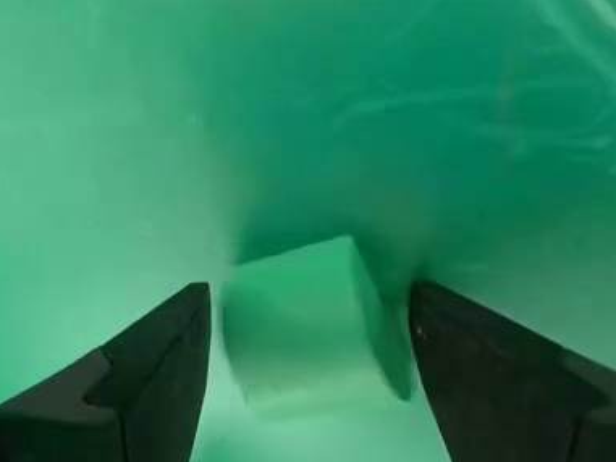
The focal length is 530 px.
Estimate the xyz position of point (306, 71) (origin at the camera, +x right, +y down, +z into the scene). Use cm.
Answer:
(-0.1, -2.9, 9.5)

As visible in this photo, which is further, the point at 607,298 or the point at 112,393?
the point at 607,298

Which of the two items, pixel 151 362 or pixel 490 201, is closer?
pixel 151 362

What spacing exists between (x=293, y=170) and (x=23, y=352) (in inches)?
4.26

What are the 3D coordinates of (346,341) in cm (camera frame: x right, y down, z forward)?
(0.7, 2.0, 9.5)

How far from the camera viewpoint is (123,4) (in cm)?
9.4

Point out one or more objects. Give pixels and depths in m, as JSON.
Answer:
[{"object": "small green cube", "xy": [308, 335], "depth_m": 0.096}]

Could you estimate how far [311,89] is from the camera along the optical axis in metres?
0.096

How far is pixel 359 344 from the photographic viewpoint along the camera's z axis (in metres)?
0.094

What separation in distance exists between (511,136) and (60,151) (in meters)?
0.094

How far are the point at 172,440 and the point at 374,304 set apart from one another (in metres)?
0.048

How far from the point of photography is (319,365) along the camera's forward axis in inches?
3.77

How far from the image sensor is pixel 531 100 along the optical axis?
9.1 cm

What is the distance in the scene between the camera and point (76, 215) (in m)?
0.122

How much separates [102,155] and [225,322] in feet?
0.154

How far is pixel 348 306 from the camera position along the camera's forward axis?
9.6 centimetres

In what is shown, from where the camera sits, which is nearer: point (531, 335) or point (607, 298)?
point (531, 335)

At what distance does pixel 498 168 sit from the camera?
98 mm
